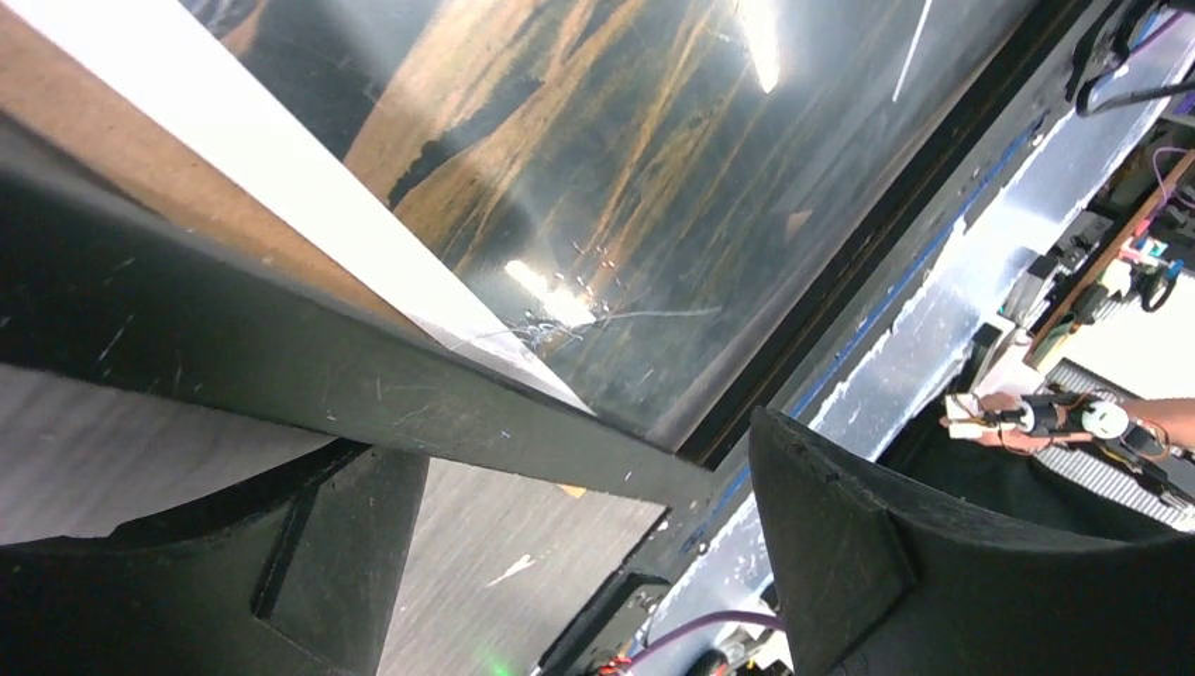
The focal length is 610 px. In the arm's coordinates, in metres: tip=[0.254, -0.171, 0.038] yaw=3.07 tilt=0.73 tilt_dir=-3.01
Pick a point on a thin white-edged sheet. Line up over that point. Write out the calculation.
Thin white-edged sheet: at (134, 41)
Where the gripper would land: (533, 368)
Error right in the picture ≈ -0.054 m
Error up in the picture ≈ 0.093 m
Picture right, in the arm's axes = (cos(yaw), sin(yaw)) = (cos(3.07), sin(3.07)) = (-0.997, 0.072)
Picture up, in the arm's axes = (-sin(yaw), cos(yaw)) = (-0.072, -0.997)
Move = error right × picture right + error up × picture up = -0.054 × (-0.997, 0.072) + 0.093 × (-0.072, -0.997) = (0.047, -0.097) m
Target = tip + move = (0.254, -0.171) + (0.047, -0.097) = (0.301, -0.268) m
Length of the move = √(0.047² + (-0.097)²) = 0.108 m
Already lined up (within 0.02 m)? 0.108 ≥ 0.02, so no
